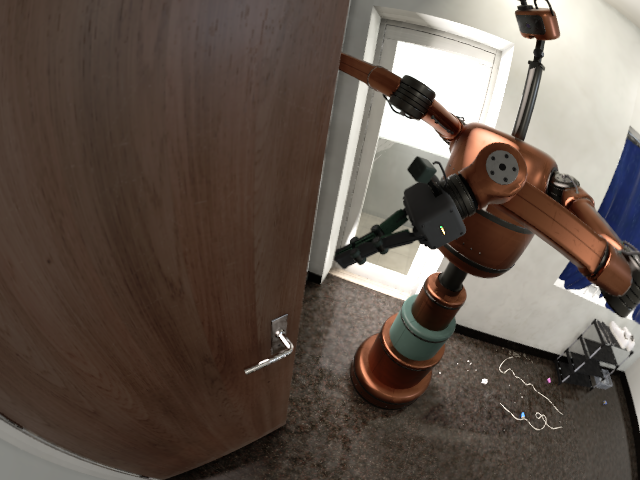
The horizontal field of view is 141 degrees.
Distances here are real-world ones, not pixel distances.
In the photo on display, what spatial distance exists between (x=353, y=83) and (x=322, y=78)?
3.995 ft

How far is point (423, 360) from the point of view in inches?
44.86

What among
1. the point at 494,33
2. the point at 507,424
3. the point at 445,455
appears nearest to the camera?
the point at 494,33

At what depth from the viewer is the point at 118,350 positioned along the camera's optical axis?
308mm

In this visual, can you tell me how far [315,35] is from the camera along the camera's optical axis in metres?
0.256

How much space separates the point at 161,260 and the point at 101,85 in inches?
8.87

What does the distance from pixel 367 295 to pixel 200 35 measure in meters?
2.120

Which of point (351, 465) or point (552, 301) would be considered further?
point (552, 301)

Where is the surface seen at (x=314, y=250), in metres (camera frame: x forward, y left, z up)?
(2.008, 0.042, -0.081)

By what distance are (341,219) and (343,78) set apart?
3.590ft

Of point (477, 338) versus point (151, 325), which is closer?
point (151, 325)

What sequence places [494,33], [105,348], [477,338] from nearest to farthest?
1. [105,348]
2. [494,33]
3. [477,338]

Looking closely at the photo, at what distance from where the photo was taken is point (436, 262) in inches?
69.47

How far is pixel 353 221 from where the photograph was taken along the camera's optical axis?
2.055 m

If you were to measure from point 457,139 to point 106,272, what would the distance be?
97.7 cm

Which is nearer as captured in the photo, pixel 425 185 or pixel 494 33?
pixel 425 185

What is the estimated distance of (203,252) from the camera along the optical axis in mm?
336

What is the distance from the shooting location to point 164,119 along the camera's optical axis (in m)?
0.214

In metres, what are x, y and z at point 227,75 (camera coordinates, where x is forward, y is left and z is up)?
(0.229, 0.099, 0.177)

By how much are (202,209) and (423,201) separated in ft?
0.945

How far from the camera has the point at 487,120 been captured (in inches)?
49.70

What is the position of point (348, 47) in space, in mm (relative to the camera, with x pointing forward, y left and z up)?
(1187, -161, 1088)

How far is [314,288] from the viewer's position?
2115 mm
